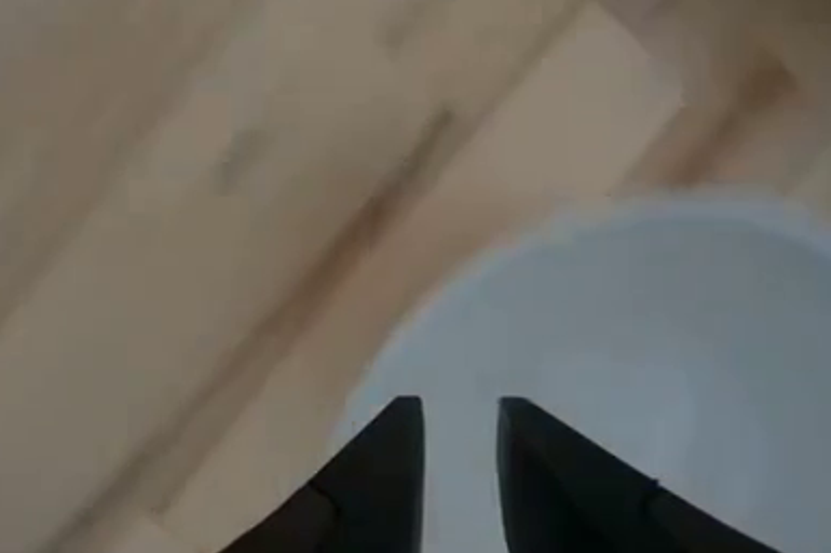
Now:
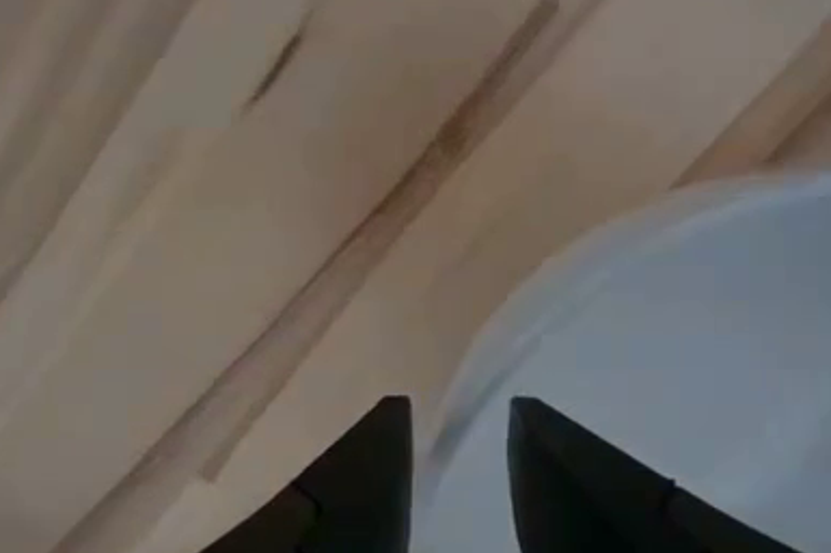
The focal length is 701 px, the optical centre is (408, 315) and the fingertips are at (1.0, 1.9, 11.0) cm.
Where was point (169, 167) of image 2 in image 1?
[142, 231]
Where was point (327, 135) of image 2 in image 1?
[272, 211]
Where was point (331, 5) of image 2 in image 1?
[277, 116]
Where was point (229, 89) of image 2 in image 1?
[195, 174]
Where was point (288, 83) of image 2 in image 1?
[242, 174]
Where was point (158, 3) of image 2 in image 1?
[142, 110]
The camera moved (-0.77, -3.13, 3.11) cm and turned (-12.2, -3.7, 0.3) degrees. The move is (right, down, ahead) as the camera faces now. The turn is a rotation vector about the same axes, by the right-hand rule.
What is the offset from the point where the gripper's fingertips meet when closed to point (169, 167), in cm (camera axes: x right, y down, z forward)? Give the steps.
In image 1: (142, 231)
Lens distortion: small
Corrected for the turn = (142, 231) rotated by (12.2, 3.7, -0.3) degrees = (180, 78)
Shift in y = 78 − 167 = -89 px
Pixels from centre = 78 − 315 = -237 px
Depth = (focal length × move down − pixels from centre × move ahead) ÷ shift = (701 × (-3.13) − (-237) × 3.11) ÷ (-89) = (-2194.13 − (-737.07)) ÷ (-89) = -1457.06 ÷ (-89) = 16.4 cm
Right of the camera = (x − centre x) × depth ÷ focal length = (169 − 408) × 16.4 ÷ 701 = -5.6 cm
Down from the camera = (y − centre y) × depth ÷ focal length = (167 − 315) × 16.4 ÷ 701 = -3.5 cm
From the fingertips = (right, down, depth) − fingertips = (-5.6, -3.5, 16.4) − (1.0, 1.9, 11.0) = (-6.6, -5.4, 5.4) cm
Between the fingers? no
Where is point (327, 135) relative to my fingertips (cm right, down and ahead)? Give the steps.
In image 1: (272, 211)
Lens distortion: small
Corrected for the turn = (272, 211) rotated by (12.2, 3.7, -0.3) degrees = (311, 54)
Shift in y = 54 − 135 = -81 px
Pixels from centre = 54 − 315 = -261 px
Depth = (focal length × move down − pixels from centre × move ahead) ÷ shift = (701 × (-3.13) − (-261) × 3.11) ÷ (-81) = (-2194.13 − (-811.71)) ÷ (-81) = -1382.42 ÷ (-81) = 17.1 cm
Right of the camera = (x − centre x) × depth ÷ focal length = (327 − 408) × 17.1 ÷ 701 = -2.0 cm
Down from the camera = (y − centre y) × depth ÷ focal length = (135 − 315) × 17.1 ÷ 701 = -4.4 cm
From the fingertips = (right, down, depth) − fingertips = (-2.0, -4.4, 17.1) − (1.0, 1.9, 11.0) = (-3.0, -6.3, 6.1) cm
Between the fingers? no
